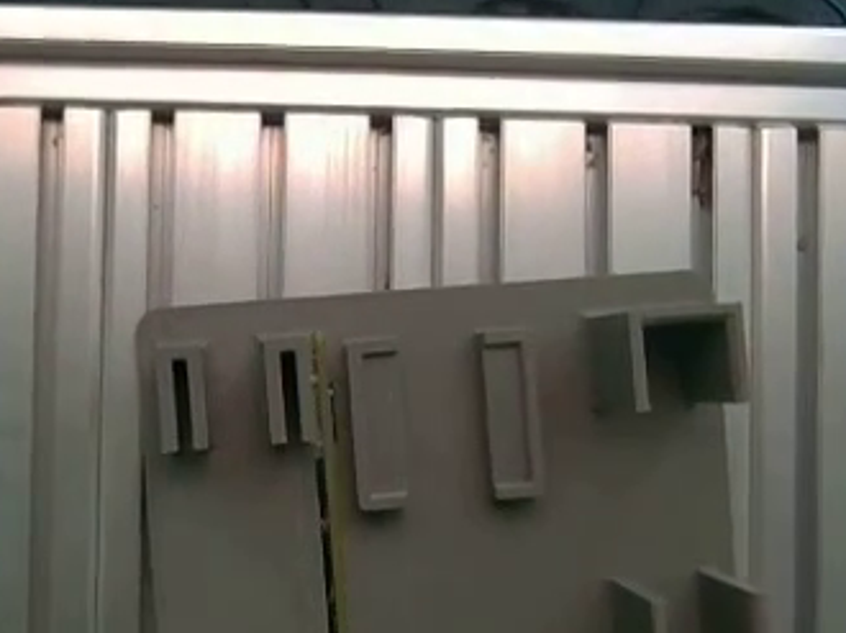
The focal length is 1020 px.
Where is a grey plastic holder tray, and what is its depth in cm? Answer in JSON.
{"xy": [531, 447], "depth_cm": 35.0}
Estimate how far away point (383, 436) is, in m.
0.350
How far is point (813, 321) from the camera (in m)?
0.374
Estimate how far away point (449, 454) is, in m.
0.359
